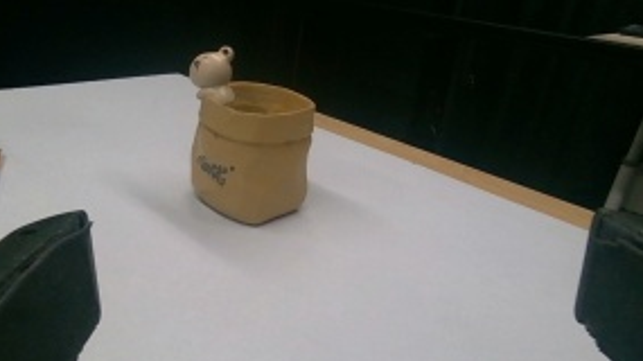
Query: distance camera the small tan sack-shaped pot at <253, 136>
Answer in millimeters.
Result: About 299 millimeters.
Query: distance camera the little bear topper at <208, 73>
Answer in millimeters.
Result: About 311 millimeters.
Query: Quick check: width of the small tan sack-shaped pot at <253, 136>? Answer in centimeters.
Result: About 7.7 centimeters.
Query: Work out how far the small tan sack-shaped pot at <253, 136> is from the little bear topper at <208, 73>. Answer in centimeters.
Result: About 5.3 centimeters.
